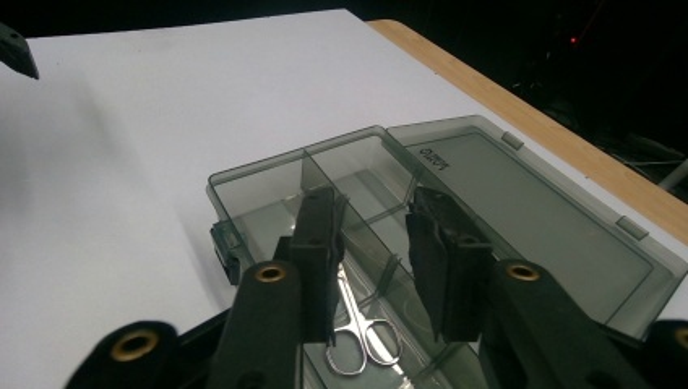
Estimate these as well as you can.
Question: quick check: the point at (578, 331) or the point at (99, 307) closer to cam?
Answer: the point at (578, 331)

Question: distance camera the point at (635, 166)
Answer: about 155.7 centimeters

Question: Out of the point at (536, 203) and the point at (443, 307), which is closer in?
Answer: the point at (443, 307)

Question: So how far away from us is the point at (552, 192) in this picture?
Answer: about 29.6 centimeters

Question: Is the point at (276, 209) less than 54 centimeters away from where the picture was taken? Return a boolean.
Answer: true

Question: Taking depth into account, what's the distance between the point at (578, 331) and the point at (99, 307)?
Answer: about 21.6 centimeters

